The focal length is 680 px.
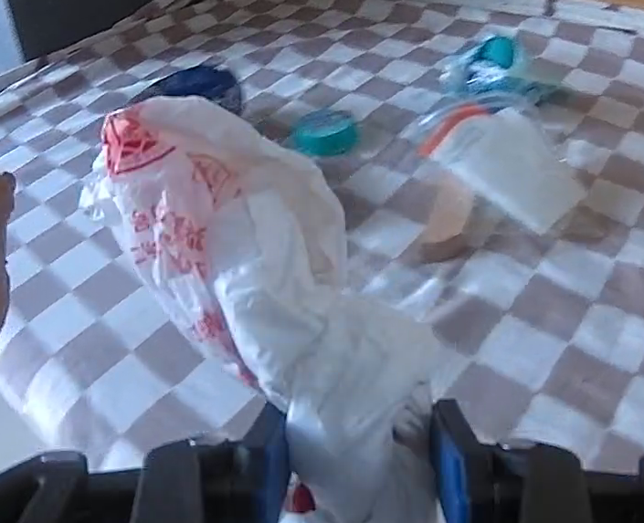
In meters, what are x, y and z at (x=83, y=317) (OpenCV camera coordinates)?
(-0.148, 0.035, 0.404)

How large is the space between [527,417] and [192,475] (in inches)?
10.02

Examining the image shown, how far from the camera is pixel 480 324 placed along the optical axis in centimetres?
36.0

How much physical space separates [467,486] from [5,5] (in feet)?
2.56

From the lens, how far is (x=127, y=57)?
73.9 cm

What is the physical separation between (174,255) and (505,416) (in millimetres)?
231

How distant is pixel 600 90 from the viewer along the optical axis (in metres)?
0.54

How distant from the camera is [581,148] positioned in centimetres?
47.7

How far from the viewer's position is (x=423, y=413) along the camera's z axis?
0.404ft

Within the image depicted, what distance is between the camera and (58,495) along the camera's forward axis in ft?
0.26

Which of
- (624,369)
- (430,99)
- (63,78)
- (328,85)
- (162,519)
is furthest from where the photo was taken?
(63,78)

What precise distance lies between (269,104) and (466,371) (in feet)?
1.15

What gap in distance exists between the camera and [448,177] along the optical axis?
0.43m

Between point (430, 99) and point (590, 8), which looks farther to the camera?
point (590, 8)

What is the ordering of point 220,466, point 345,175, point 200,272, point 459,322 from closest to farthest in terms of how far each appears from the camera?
1. point 220,466
2. point 200,272
3. point 459,322
4. point 345,175

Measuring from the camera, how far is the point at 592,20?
619 mm

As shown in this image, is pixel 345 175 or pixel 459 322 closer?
pixel 459 322

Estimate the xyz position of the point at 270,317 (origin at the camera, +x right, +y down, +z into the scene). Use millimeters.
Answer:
(-9, 10, 118)

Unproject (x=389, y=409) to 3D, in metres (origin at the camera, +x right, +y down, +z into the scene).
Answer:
(0.012, 0.027, 0.120)

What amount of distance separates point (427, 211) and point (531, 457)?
36.2 cm

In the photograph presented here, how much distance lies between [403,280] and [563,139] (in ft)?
0.65

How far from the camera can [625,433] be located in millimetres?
290

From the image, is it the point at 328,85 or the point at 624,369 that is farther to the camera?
the point at 328,85
